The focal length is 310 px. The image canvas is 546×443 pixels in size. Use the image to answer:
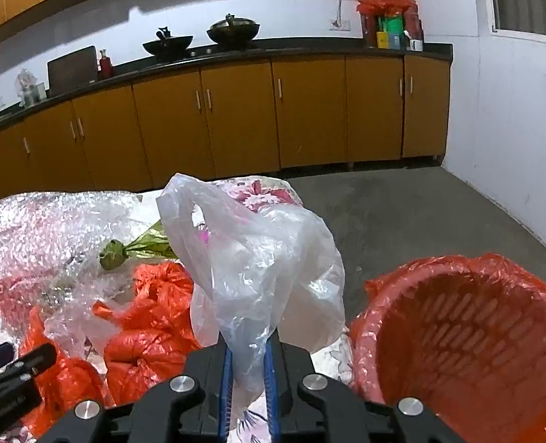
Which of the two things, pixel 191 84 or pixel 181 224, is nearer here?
pixel 181 224

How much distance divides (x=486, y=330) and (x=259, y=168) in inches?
61.74

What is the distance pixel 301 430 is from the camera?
0.196ft

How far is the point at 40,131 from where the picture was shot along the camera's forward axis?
1408 mm

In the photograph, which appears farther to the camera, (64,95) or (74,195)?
(64,95)

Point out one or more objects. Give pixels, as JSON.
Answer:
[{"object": "clear plastic bag", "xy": [259, 266]}]

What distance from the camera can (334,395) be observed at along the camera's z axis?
68 millimetres

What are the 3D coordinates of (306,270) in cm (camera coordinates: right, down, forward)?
(1.3, 1.9, 12.0)

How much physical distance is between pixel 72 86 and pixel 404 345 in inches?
94.35

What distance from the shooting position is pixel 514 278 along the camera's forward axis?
27.9 centimetres

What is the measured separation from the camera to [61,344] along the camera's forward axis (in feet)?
0.619

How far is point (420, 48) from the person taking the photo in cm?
168.3

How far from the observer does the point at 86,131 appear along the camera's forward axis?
1481 millimetres

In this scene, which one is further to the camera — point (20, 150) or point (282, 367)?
point (20, 150)

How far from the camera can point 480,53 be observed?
127.8cm

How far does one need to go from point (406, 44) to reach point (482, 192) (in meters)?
1.080

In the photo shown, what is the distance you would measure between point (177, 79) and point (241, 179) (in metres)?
1.225

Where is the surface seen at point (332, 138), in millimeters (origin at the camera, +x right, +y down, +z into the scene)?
(351, -487, 1743)
